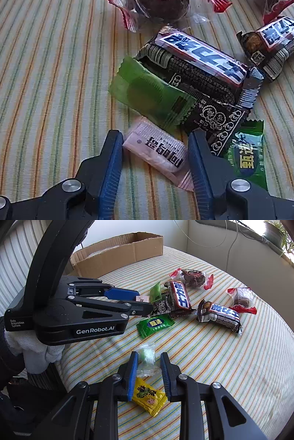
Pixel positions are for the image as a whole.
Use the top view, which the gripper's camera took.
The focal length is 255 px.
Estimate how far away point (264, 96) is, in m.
0.156
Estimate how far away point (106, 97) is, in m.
0.143
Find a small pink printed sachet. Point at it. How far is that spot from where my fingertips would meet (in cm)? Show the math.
Where the fingertips would meet: at (155, 139), depth ≈ 13.1 cm
Small pink printed sachet: at (159, 154), depth ≈ 11.6 cm
Ahead = object depth - fingertip depth = 11.6 - 13.1 = -1.5 cm
Right of the fingertips ≈ 0.2 cm
Down from the fingertips ≈ 0.4 cm
Straight-line distance = sqrt(ahead^2 + right^2 + down^2) = sqrt((-1.5)^2 + 0.2^2 + 0.4^2) = 1.6 cm
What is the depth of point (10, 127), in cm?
12.2
